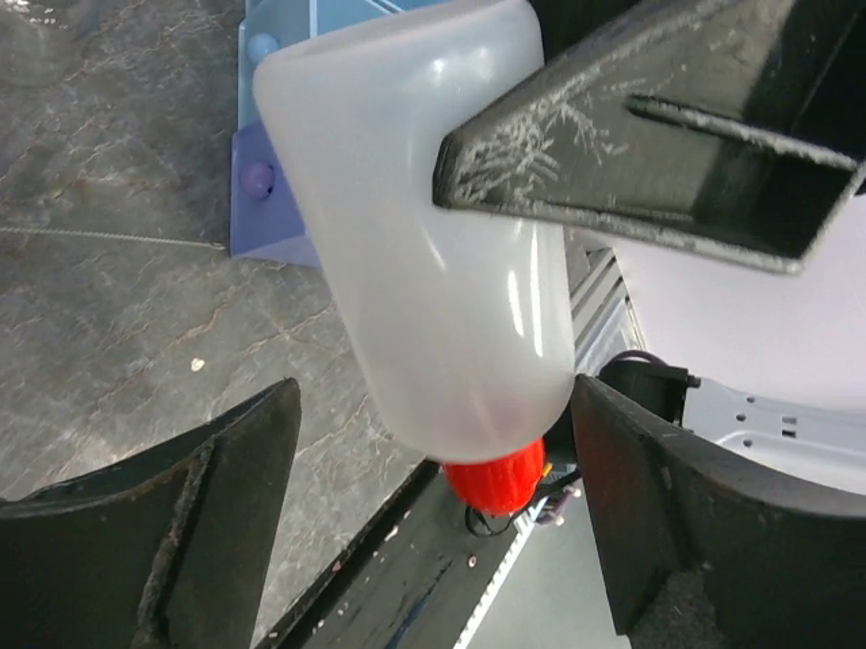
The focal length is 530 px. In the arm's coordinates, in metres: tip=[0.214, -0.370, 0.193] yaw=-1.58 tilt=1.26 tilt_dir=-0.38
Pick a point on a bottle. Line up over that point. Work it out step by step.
Bottle: pixel (452, 298)
Where the gripper would land: (434, 392)
Error right in the picture ≈ -0.029 m, after correcting for the viewing angle (in raw pixels, the point is right of the landing spot)
Error up in the picture ≈ 0.015 m
Picture right, in the arm's axes = (cos(yaw), sin(yaw)) = (cos(-1.58), sin(-1.58)) = (-0.009, -1.000)
Picture up, in the arm's axes = (-sin(yaw), cos(yaw)) = (1.000, -0.009)
Move = error right × picture right + error up × picture up = -0.029 × (-0.009, -1.000) + 0.015 × (1.000, -0.009) = (0.015, 0.029) m
New position = tip + move = (0.214, -0.370) + (0.015, 0.029) = (0.229, -0.341) m
Length of the move = √(0.015² + 0.029²) = 0.033 m
Already lined up (within 0.02 m)? 0.033 ≥ 0.02, so no
